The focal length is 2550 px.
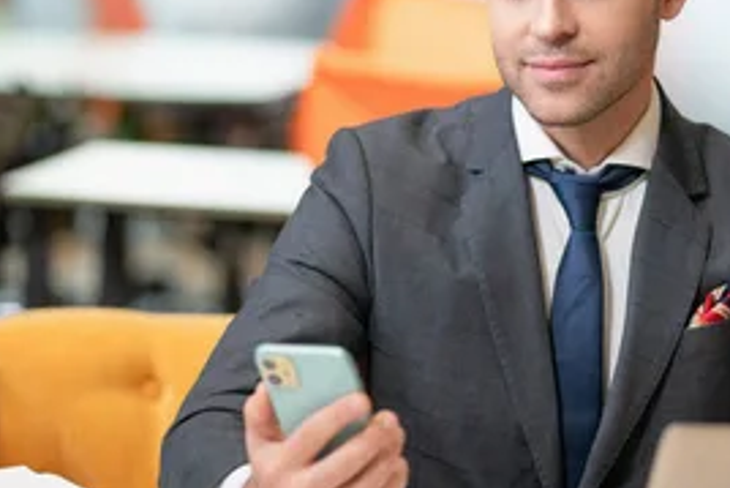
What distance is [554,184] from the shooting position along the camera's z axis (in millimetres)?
2665

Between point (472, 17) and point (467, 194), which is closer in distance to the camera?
point (467, 194)

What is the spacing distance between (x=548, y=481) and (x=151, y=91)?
16.1 ft

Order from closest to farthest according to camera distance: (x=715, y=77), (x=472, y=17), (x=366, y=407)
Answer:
(x=366, y=407) < (x=472, y=17) < (x=715, y=77)

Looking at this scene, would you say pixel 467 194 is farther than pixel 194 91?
No

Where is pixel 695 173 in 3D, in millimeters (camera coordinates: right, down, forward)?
(350, -75, 2692)

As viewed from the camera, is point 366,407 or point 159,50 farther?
point 159,50

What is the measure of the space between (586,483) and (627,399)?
9 centimetres

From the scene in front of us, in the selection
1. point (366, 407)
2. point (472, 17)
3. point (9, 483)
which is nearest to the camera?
point (366, 407)

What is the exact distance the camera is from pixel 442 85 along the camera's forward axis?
4.94 m

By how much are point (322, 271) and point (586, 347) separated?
28 cm

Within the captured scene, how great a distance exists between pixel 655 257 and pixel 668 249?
2 centimetres

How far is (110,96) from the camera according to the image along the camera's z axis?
758 cm

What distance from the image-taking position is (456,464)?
8.62 ft

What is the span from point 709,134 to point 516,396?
39 cm

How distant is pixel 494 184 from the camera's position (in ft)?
8.73

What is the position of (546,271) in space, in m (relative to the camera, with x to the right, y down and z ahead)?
(0.19, 0.03, 2.64)

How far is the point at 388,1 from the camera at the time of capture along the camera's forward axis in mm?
6663

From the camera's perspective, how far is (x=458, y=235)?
2.65m

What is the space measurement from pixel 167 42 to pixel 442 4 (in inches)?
84.9

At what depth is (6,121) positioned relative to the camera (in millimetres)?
7000

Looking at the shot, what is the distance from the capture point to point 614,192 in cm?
267

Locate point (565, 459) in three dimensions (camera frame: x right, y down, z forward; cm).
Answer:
(20, 22, 260)
